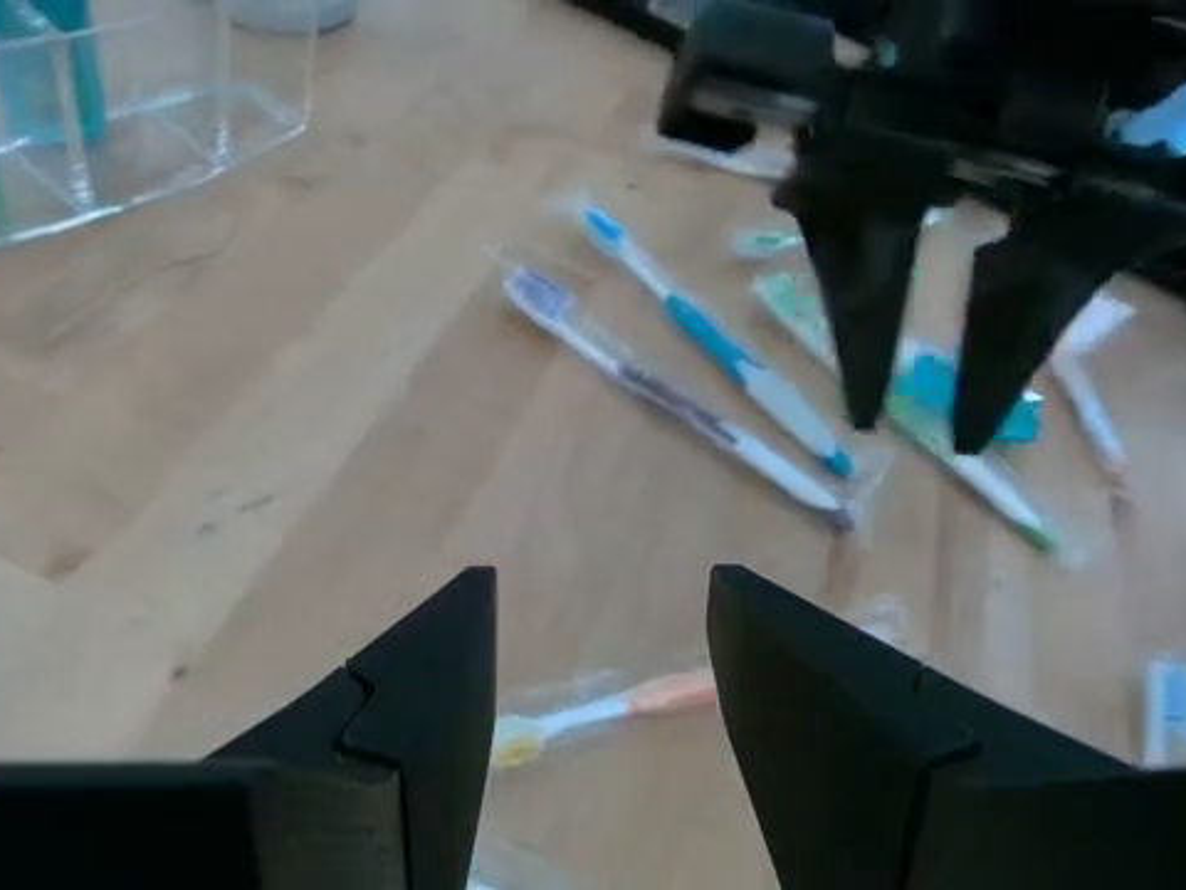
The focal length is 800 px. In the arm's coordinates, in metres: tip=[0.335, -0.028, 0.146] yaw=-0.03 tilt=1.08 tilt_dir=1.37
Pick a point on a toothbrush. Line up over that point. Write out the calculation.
Toothbrush: pixel (537, 295)
Where the gripper would land: (400, 858)
Error right in the image ≈ 0.038 m
Error up in the image ≈ 0.239 m
Image right, in the arm's axes = (cos(yaw), sin(yaw)) = (cos(-0.03), sin(-0.03)) = (1.000, -0.030)
Image up, in the arm's axes = (-sin(yaw), cos(yaw)) = (0.030, 1.000)
Move = error right × image right + error up × image up = 0.038 × (1.000, -0.030) + 0.239 × (0.030, 1.000) = (0.045, 0.238) m
Goal = tip + move = (0.335, -0.028) + (0.045, 0.238) = (0.380, 0.210) m
Distance to move = √(0.045² + 0.238²) = 0.242 m
Lined up before the move (within 0.02 m)? 0.242 ≥ 0.02, so no
